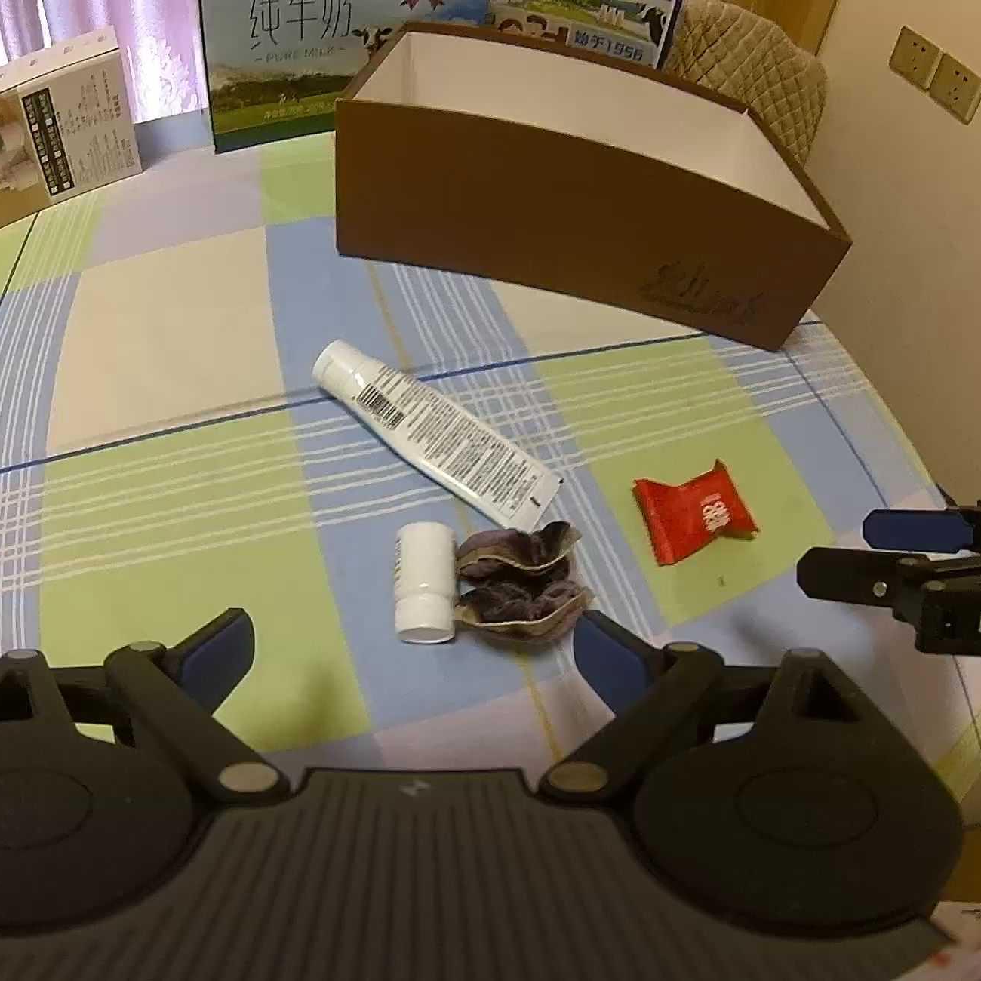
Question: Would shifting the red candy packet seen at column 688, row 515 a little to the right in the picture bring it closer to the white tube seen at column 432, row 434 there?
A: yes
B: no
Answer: B: no

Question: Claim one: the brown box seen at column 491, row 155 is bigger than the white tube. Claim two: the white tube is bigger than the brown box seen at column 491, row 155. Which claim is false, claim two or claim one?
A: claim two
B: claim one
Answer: A: claim two

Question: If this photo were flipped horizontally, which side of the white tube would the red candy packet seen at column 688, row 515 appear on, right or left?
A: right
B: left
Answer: B: left

